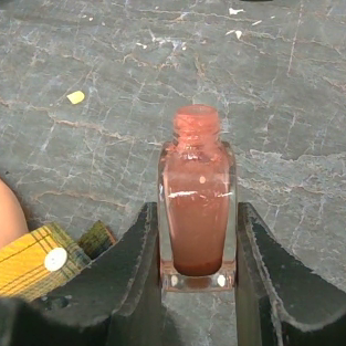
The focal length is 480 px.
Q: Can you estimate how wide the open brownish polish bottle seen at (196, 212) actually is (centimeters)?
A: 1.9 centimeters
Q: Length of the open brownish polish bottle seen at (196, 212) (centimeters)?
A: 4.8 centimeters
